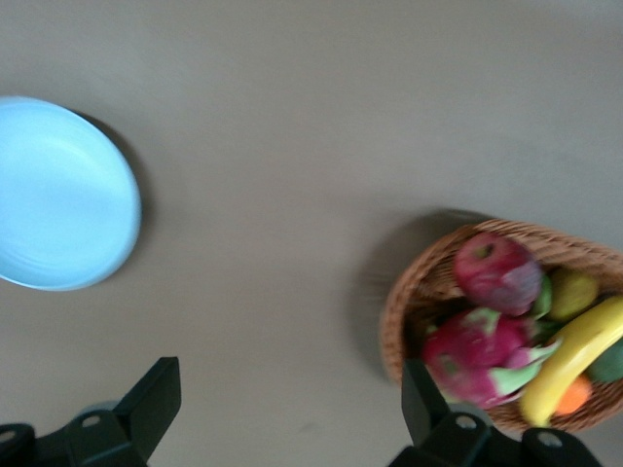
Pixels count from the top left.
How far is the light blue round plastic plate at 70,199 from the tool's pointing line, up or down, in the wrist camera image? up: 3 inches
Must the jaws be moved left so they line up with the light blue round plastic plate at 70,199? (yes/no) yes
fingertips to the light blue round plastic plate at 70,199, forward component along the gripper's pointing direction only? about 10 inches
